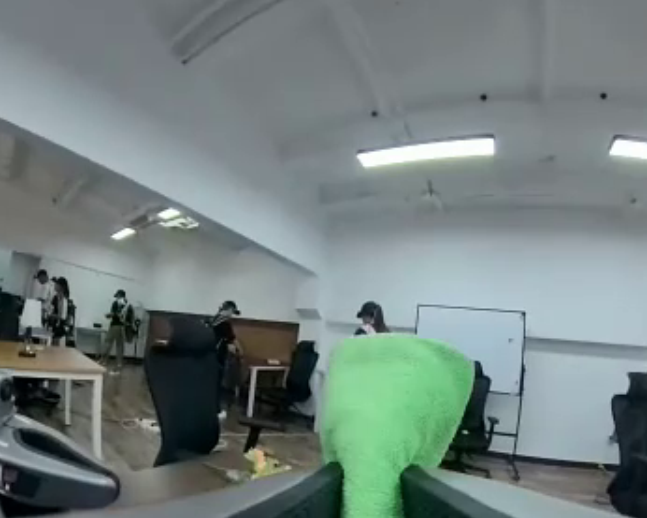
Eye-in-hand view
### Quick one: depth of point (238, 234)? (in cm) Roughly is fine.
About 293 centimeters.

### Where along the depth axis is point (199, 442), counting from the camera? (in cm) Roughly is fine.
About 116 centimeters.

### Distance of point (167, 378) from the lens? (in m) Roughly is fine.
About 1.12 meters.

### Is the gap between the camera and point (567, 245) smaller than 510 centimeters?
Yes.

